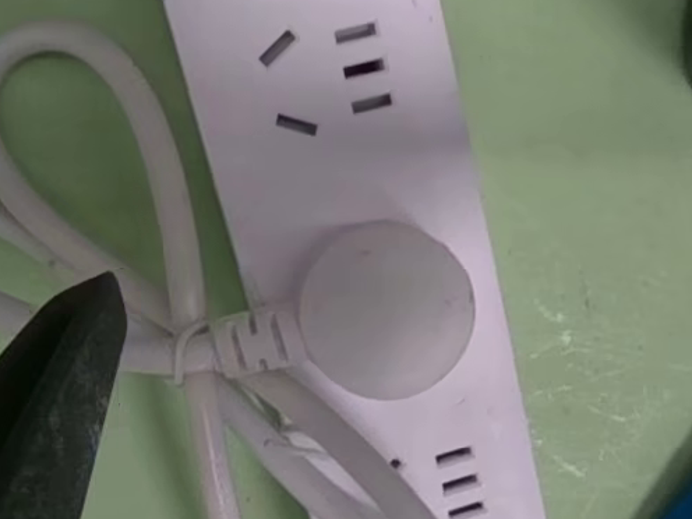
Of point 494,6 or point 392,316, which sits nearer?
point 392,316

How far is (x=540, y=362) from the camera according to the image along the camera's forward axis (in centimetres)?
21.4

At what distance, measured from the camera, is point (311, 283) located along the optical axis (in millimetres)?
157

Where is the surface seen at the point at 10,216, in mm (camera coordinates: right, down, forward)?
(-70, -9, 192)

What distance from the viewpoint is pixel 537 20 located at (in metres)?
0.201

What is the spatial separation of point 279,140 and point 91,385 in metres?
0.071

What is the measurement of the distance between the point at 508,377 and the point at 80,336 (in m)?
0.100

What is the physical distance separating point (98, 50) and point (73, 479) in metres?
0.105

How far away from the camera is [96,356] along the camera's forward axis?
111 millimetres

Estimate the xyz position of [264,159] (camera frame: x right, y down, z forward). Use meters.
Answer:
(-0.015, -0.018, 0.167)

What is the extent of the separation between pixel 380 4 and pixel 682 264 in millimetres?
102

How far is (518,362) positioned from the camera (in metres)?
0.213

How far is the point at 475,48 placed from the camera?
0.200 m

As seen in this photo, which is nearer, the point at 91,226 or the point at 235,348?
the point at 235,348

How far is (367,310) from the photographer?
0.158 metres

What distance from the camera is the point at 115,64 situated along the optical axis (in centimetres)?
18.0

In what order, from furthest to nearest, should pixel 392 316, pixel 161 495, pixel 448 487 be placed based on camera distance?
1. pixel 161 495
2. pixel 448 487
3. pixel 392 316

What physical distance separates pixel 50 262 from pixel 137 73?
4.4cm

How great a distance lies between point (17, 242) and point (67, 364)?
0.325ft

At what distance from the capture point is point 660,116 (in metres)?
0.209

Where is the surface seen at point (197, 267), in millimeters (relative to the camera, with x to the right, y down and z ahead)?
(-27, 2, 168)

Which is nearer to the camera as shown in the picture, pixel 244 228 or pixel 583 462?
pixel 244 228

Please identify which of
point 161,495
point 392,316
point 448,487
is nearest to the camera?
point 392,316
